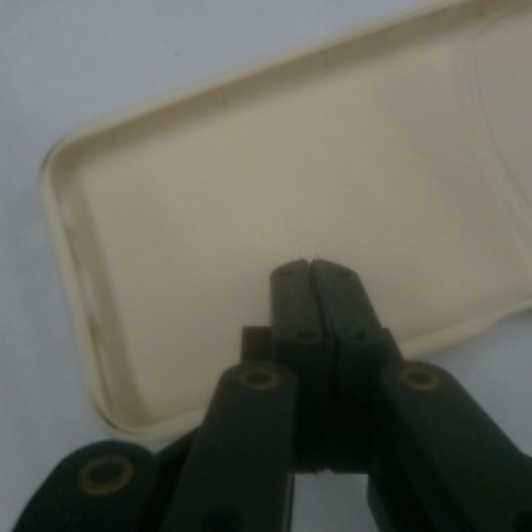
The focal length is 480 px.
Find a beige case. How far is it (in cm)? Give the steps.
Position in the image: (384, 154)
Opposite edges: (345, 33), (448, 345)
Apparent span = √((448 − 345)² + (345 − 33)²) = 329 px
True span ≈ 8.6 cm
Depth = focal length × true span ÷ apparent span = 480 × 8.6 ÷ 329 = 12.5 cm
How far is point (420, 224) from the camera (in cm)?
12.0
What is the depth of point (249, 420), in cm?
6.3
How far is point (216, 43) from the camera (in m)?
0.134
